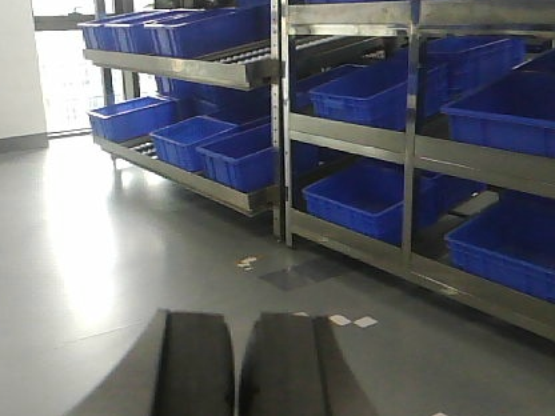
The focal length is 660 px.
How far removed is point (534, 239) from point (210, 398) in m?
2.20

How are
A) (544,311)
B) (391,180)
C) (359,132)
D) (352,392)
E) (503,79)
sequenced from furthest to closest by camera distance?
(391,180) > (359,132) > (503,79) > (544,311) > (352,392)

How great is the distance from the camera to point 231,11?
312.7 cm

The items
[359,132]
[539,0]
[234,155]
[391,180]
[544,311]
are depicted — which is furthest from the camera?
[234,155]

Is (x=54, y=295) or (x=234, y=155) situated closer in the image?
(x=54, y=295)

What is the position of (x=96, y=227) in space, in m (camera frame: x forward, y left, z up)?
(2.966, 0.830, -0.088)

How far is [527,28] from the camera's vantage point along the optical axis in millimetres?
1675

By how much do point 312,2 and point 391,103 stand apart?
44.8 cm

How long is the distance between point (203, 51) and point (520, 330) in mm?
1784

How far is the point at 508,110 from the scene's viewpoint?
2036 millimetres

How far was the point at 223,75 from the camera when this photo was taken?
265.1 centimetres

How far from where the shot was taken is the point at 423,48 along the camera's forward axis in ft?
6.46

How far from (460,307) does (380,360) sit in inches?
17.23

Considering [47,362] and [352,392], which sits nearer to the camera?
[352,392]

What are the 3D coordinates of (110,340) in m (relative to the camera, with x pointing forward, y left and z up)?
(1.980, 0.512, -0.407)

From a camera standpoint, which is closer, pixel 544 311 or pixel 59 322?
pixel 544 311

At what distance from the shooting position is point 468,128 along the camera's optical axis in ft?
6.08

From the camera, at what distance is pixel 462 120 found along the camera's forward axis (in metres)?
1.86

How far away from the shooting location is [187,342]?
4.10 inches

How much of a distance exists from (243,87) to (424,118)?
2.584ft

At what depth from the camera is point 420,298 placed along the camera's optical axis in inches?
88.75

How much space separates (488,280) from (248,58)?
1.45m

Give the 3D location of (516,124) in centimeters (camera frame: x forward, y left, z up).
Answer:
(173.4, -60.0, 21.0)
